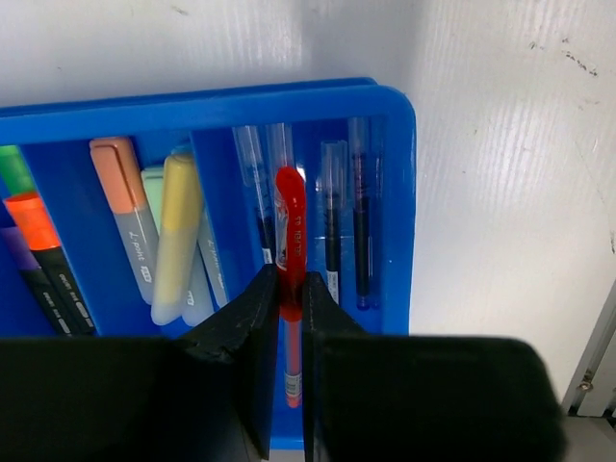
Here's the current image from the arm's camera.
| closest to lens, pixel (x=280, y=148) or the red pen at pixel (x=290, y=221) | the red pen at pixel (x=290, y=221) |
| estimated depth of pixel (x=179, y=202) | 20 cm |
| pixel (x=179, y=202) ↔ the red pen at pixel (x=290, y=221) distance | 10 cm |
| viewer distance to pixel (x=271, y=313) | 11 cm |
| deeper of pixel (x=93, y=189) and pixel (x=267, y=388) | pixel (x=93, y=189) |
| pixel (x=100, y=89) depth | 22 cm |
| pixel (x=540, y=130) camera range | 21 cm |
